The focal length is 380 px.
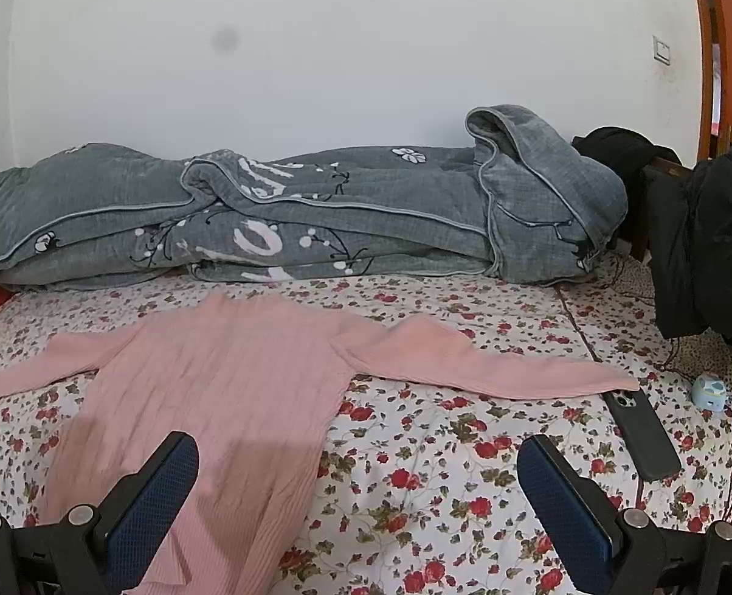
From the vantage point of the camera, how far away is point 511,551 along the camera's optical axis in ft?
0.84

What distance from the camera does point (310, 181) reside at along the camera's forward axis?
30.48 inches

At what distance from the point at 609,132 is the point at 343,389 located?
0.85 meters

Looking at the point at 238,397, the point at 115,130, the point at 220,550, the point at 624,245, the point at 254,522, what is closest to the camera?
the point at 220,550

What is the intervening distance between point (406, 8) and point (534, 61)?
1.265ft

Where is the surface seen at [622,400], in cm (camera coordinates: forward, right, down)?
(37.2, 31.9, 12.0)

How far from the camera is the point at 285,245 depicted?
2.277 ft

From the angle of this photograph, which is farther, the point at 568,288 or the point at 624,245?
the point at 624,245

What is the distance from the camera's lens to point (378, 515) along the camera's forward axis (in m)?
0.29

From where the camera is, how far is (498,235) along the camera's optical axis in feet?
2.24

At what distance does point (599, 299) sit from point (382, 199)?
47.0 cm

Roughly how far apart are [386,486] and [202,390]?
0.25m

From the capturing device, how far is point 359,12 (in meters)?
0.78

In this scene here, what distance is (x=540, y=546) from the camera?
0.836ft

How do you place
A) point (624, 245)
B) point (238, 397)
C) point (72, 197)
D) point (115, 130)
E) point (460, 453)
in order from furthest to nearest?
point (115, 130) → point (624, 245) → point (72, 197) → point (238, 397) → point (460, 453)

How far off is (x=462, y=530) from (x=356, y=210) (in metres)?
0.56

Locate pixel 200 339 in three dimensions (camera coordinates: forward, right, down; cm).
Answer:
(51.6, -24.5, 5.9)

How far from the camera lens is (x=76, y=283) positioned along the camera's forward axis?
69.1 cm

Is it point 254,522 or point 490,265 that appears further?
point 490,265

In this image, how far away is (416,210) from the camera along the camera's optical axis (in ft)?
2.26

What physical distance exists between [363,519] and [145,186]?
76.3cm

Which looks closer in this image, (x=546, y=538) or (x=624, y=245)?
(x=546, y=538)

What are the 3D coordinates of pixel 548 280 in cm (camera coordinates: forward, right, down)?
(69.7, 36.8, -3.9)
